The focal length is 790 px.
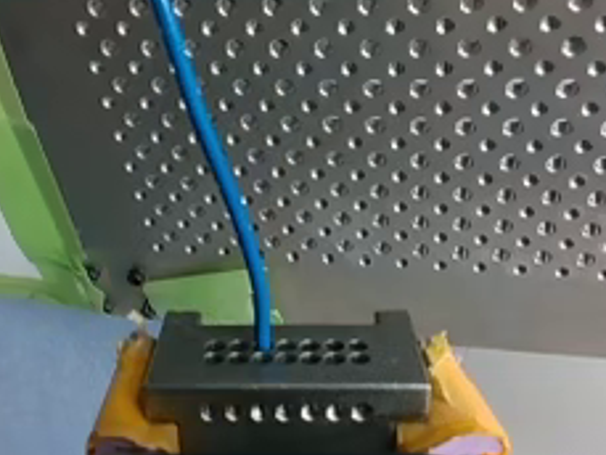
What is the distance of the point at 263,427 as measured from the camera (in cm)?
11.5

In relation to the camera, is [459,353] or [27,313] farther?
[27,313]

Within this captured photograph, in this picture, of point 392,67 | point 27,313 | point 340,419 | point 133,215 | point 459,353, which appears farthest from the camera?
point 27,313

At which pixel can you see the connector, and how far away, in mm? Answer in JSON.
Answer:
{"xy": [284, 361], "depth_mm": 121}

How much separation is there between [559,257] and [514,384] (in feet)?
0.376

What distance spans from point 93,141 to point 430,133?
0.172m

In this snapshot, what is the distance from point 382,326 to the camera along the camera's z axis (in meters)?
0.128

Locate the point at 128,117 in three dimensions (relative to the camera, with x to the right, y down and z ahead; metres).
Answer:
(-0.088, -0.055, 0.399)

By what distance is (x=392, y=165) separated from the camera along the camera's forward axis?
1.264 feet

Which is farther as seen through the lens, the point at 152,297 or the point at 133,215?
the point at 152,297

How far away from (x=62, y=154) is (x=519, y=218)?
0.238m

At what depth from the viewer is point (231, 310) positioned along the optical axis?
1.578ft

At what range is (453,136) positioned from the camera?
14.46 inches

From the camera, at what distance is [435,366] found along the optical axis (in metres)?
0.124

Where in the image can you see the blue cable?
[218,170]

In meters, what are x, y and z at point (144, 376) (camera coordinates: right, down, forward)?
(-0.024, 0.023, 0.120)

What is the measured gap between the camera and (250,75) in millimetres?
365

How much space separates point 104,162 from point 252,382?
327 mm

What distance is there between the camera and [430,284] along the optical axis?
0.440 metres
